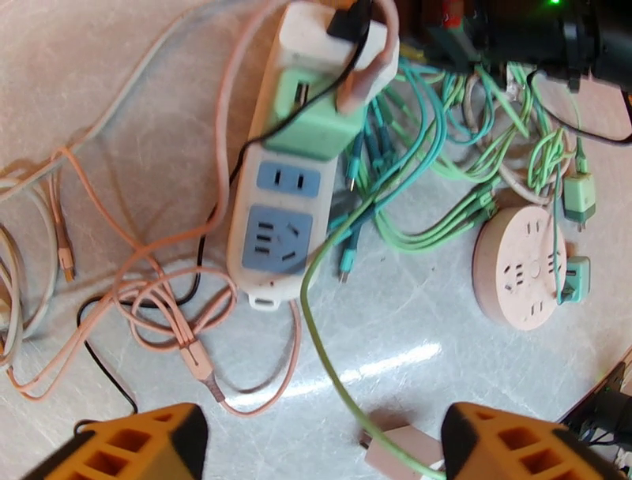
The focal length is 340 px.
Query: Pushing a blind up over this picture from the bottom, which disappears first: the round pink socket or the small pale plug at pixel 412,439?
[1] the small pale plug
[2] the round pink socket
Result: 1
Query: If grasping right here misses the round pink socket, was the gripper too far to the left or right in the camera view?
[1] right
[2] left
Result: 2
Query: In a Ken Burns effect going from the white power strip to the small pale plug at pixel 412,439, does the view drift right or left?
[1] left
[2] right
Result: 2
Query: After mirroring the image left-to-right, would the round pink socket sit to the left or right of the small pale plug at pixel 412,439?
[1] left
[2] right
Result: 1
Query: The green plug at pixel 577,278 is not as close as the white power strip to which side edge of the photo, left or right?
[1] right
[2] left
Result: 2
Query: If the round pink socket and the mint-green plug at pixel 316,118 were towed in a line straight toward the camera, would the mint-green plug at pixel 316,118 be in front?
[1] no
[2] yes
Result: 2
